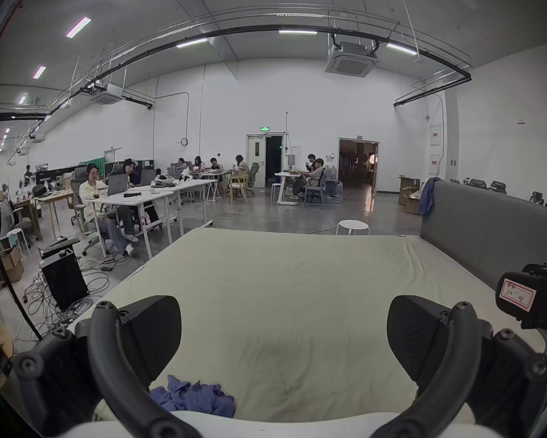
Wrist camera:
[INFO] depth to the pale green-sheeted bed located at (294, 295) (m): 0.80
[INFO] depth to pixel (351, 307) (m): 0.70
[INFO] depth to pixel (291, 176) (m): 4.54
